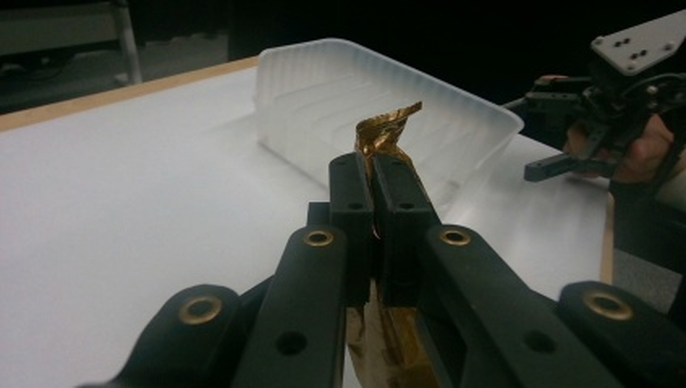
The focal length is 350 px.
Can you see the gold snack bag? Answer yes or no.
yes
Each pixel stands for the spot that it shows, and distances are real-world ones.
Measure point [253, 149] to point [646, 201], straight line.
roughly 443 mm
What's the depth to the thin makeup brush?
This photo doesn't show any thin makeup brush.
